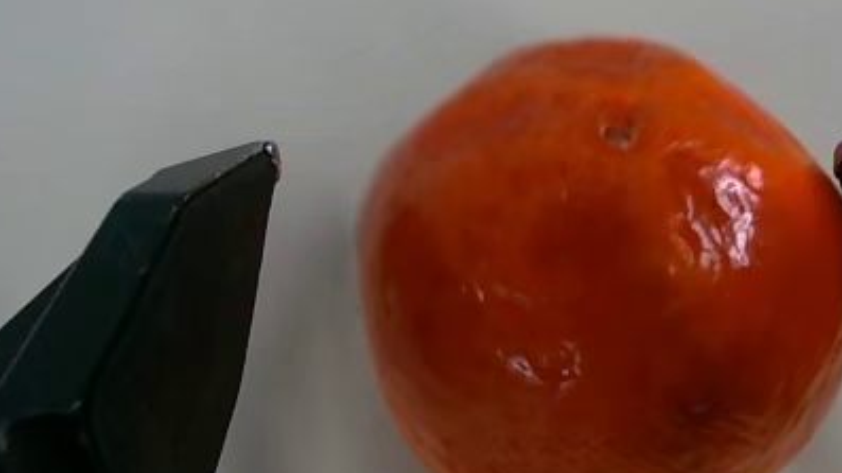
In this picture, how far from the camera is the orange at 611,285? Maybe 9 centimeters.
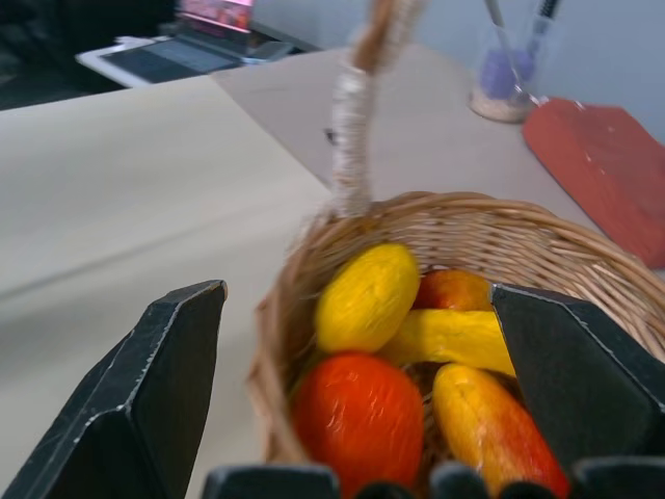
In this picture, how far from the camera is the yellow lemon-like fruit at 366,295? Maybe 21 centimeters.
